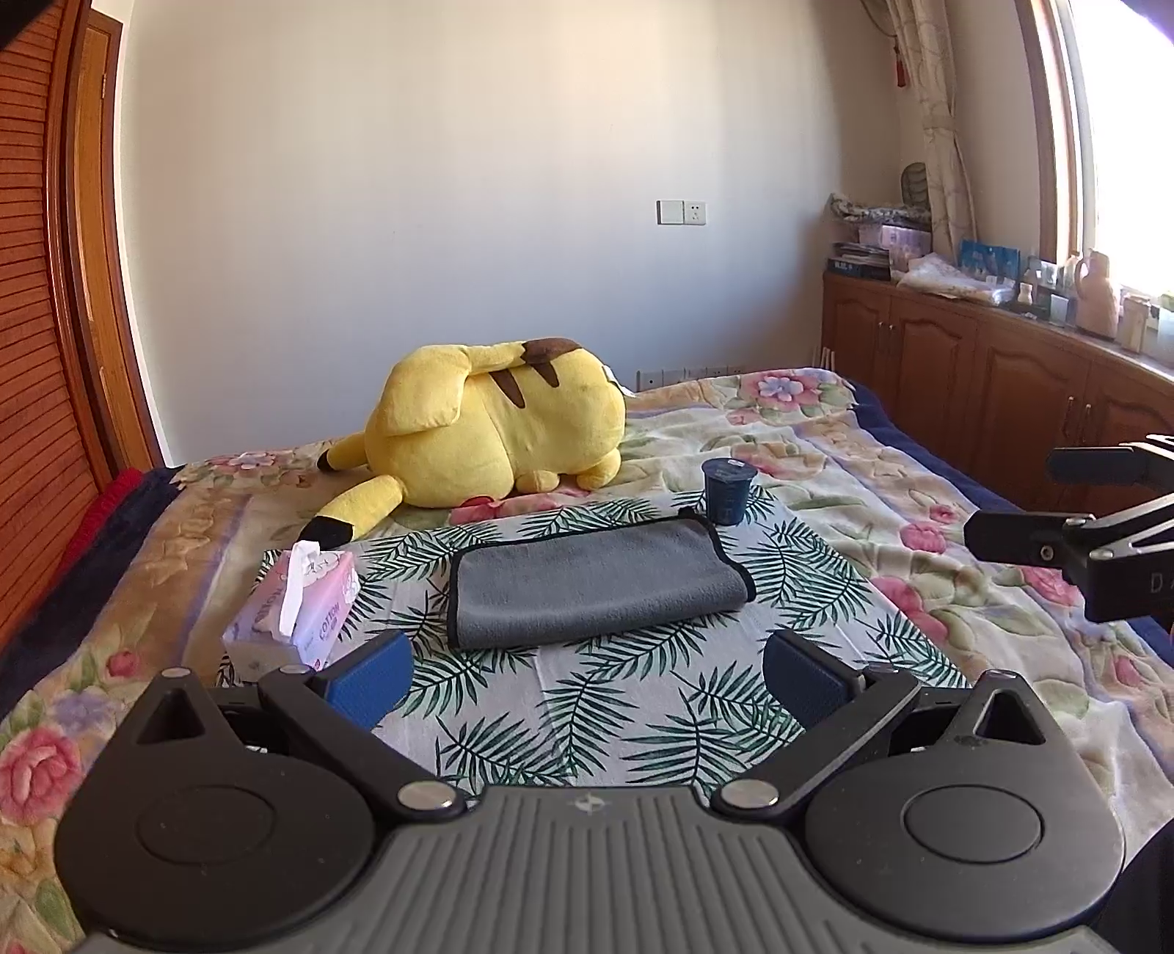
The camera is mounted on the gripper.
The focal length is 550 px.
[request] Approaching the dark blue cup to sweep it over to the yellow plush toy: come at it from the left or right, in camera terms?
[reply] right
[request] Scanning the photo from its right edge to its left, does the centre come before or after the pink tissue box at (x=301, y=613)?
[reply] before
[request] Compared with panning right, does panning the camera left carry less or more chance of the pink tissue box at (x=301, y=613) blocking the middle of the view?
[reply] more
